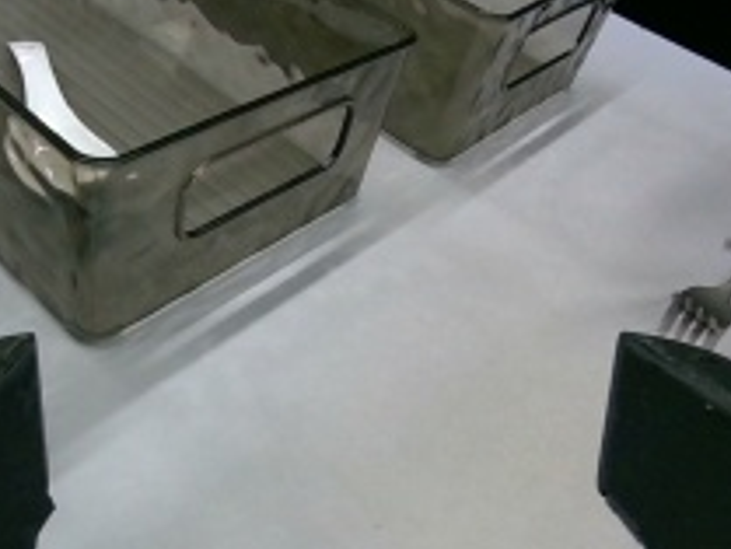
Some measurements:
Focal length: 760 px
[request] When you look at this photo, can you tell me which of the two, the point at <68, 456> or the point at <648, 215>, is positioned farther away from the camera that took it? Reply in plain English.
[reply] The point at <648, 215> is the more distant one.
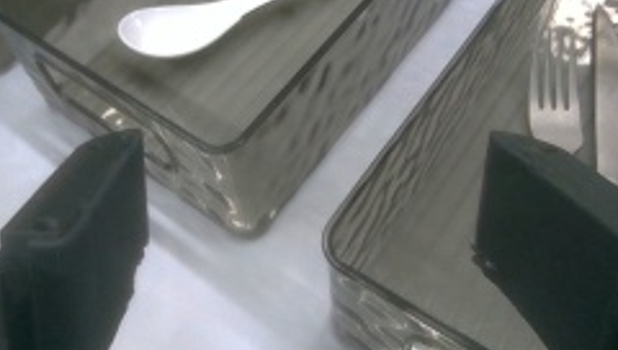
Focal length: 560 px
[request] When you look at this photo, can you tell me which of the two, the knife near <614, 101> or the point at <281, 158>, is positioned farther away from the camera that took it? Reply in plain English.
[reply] The knife near <614, 101> is the more distant one.
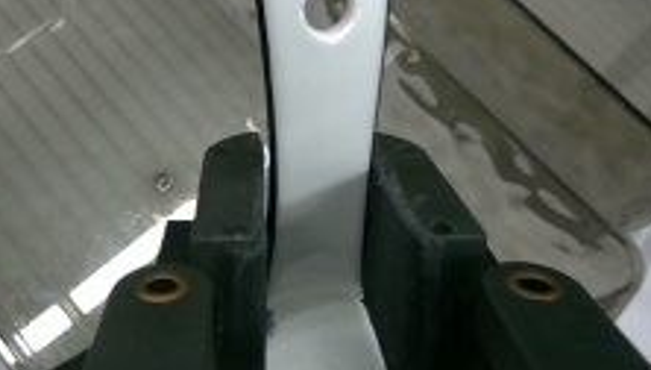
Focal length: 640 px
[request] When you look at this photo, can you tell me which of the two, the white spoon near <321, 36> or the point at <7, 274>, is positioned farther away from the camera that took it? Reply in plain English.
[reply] The point at <7, 274> is the more distant one.
